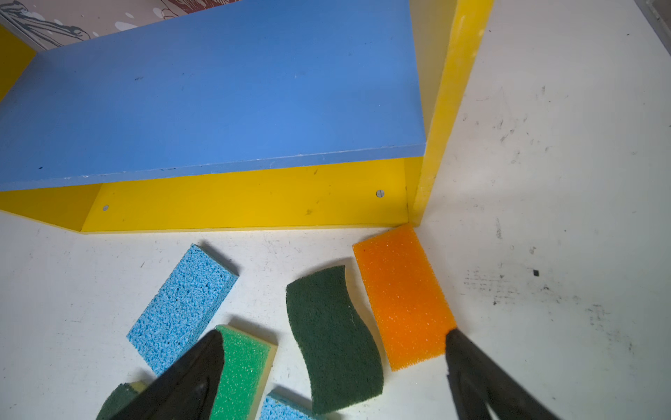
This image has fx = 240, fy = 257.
If you subtract the horizontal image position of the dark-green sponge seen at (339, 349) from that of the light blue sponge seen at (171, 324), measured from the left edge, is the result positive?
1: yes 2: no
Answer: 2: no
If we keep only the pixel columns to the left of the light blue sponge seen at (171, 324)'s center, is the dark-green sponge seen at (339, 349)'s center kept?
1: yes 2: no
Answer: 2: no
